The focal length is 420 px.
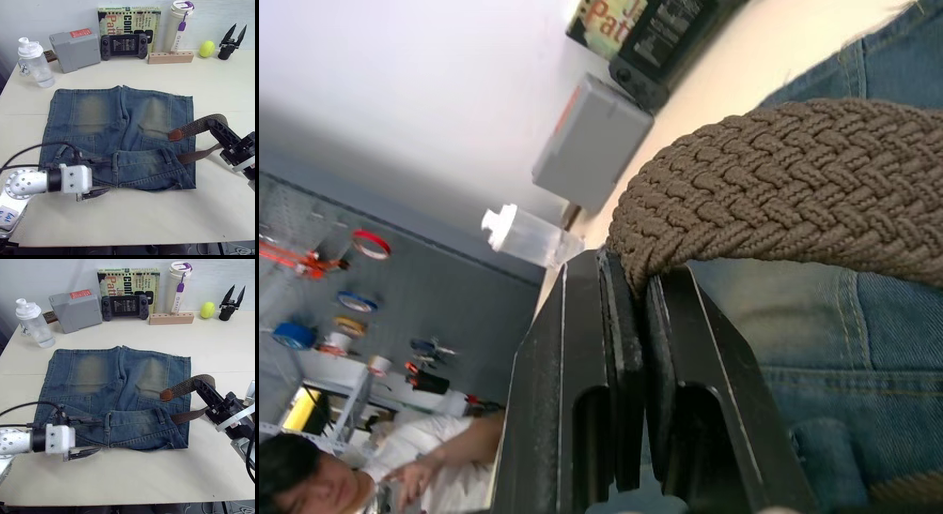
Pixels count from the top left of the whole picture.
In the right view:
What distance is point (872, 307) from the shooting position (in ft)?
0.59

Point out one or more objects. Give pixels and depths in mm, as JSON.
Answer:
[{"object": "braided belt", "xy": [771, 182], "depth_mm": 71}]

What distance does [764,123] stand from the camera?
0.08 metres

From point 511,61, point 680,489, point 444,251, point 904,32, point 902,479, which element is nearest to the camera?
point 680,489

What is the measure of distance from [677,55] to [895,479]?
1.715 ft

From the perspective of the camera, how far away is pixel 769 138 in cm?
7.5

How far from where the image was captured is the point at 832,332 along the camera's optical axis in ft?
0.64

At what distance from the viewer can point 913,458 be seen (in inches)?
5.90

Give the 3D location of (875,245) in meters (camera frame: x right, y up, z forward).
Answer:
(0.045, 0.001, 0.067)

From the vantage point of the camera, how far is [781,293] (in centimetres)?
23.5

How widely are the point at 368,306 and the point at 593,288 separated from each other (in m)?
1.35

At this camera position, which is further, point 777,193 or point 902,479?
point 902,479

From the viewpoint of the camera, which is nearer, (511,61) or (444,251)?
(511,61)

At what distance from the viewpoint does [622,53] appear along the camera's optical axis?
56.2 cm

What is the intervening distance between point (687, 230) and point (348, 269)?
4.102 feet

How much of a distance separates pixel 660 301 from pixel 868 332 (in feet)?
0.52

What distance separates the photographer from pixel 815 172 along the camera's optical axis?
0.233 feet

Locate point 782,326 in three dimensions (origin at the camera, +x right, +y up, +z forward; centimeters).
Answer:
(10.1, -4.2, 22.8)
